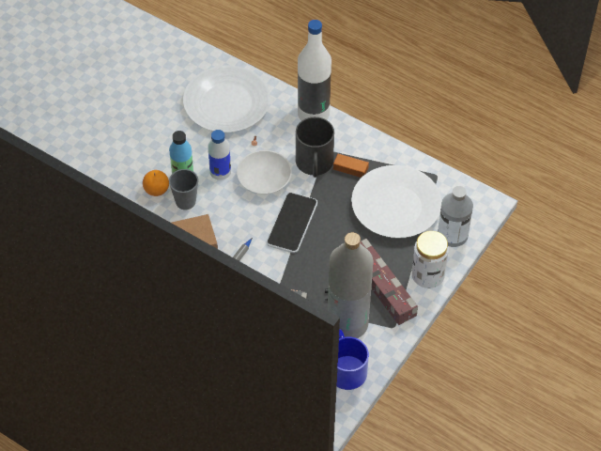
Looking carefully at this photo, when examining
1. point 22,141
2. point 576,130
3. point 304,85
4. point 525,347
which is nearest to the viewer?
point 22,141

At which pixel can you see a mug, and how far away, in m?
[351,363], 3.069 m

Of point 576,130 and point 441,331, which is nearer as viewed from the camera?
point 441,331

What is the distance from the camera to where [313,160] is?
3277 mm

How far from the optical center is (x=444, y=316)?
4.25 meters

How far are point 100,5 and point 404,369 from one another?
4.361 feet

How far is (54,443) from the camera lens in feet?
12.51

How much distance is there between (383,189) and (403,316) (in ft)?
1.17

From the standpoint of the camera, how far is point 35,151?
268.4 cm

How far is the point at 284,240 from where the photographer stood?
3.24 metres

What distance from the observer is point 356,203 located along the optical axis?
10.787 ft

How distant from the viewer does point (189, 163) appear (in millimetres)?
3279

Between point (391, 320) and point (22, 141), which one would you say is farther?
point (391, 320)

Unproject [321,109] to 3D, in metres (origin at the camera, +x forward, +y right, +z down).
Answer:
(3.404, 0.049, -0.268)

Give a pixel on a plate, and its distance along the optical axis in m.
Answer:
[396, 201], 3.311 m

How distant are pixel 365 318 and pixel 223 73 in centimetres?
78.4

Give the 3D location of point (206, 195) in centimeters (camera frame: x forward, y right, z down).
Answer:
(332.4, -21.3, -6.7)

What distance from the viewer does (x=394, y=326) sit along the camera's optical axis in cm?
312.5

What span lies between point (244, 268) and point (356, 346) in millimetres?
571
